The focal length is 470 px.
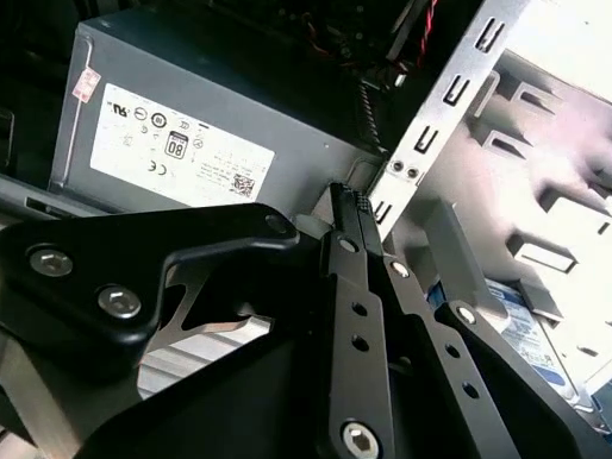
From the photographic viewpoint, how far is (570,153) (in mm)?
364

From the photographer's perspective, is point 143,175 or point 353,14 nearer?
point 143,175

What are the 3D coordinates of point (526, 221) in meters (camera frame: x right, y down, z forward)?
(0.187, -0.007, 0.395)

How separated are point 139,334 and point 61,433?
0.017m

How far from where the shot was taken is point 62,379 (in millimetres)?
70

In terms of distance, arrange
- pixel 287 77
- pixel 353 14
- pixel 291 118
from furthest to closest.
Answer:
1. pixel 353 14
2. pixel 287 77
3. pixel 291 118

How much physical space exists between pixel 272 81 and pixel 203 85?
47mm

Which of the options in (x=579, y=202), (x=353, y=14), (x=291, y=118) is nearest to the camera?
(x=291, y=118)

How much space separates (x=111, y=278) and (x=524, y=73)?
340mm

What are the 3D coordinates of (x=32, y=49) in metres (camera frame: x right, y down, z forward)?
(-0.195, -0.129, 0.337)

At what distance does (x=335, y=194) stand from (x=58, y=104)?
10.52 inches

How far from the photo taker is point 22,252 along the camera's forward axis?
0.076 meters

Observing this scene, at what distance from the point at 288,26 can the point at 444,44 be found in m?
0.160

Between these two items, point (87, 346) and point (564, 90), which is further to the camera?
point (564, 90)

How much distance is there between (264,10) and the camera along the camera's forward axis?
31.1cm

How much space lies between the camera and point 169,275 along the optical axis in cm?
9.0

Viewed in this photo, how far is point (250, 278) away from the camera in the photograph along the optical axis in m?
0.111

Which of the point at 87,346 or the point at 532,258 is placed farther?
the point at 532,258

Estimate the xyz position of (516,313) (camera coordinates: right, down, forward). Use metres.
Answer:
(0.175, 0.070, 0.388)

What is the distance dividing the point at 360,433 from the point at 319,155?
0.160 m

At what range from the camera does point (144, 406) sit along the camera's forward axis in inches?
2.58

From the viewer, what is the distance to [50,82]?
34.6cm

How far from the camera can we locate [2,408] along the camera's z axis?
8.3 centimetres
